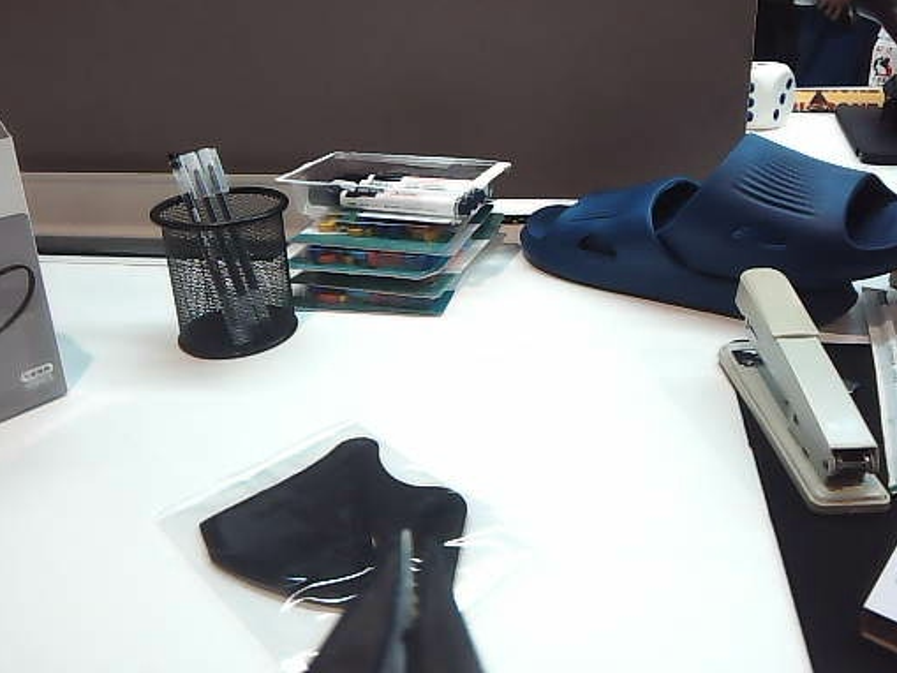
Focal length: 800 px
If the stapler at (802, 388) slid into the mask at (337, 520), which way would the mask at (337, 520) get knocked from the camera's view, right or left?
left
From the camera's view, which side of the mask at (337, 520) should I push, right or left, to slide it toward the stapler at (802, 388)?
left
